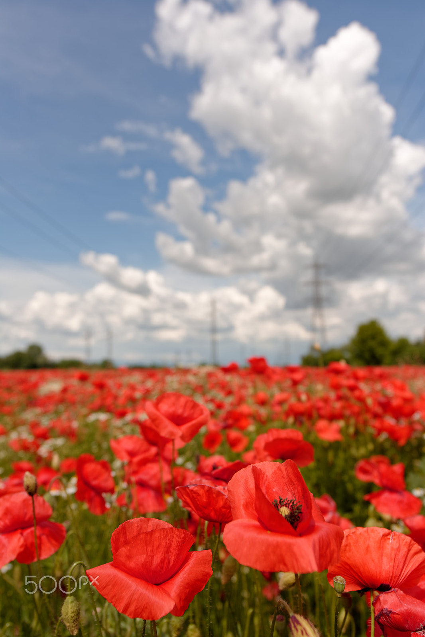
The breadth of the red poppy flower located at (x=152, y=570) is about 7.3 cm.
The estimated depth of the red poppy flower located at (x=152, y=570) from the camera is 28.4 cm.
The estimated length of the poppy petal located at (x=130, y=592) is 5.3 cm.
